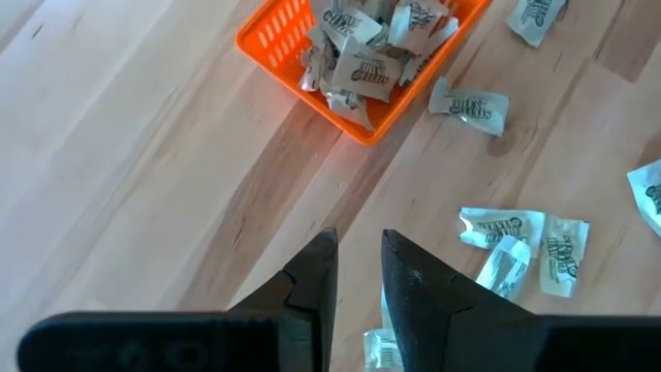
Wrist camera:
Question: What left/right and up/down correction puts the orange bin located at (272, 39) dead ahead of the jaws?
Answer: left 2 in; up 3 in

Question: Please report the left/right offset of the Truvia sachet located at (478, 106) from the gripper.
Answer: right 4 in

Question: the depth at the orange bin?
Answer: 9 in

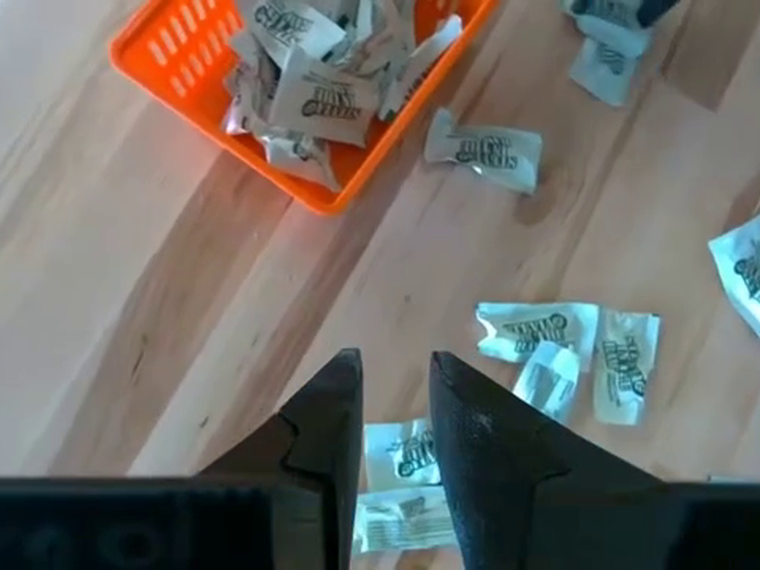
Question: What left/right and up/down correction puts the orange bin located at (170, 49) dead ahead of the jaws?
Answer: left 4 in; up 3 in

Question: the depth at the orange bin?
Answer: 9 in

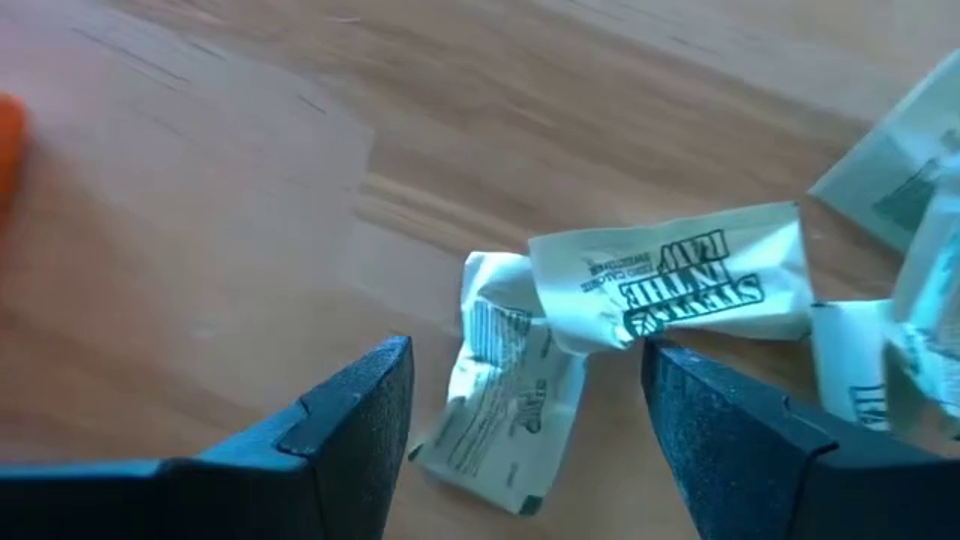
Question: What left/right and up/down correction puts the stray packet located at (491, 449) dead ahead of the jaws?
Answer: left 0 in; down 1 in

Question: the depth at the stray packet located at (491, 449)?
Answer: 5 in

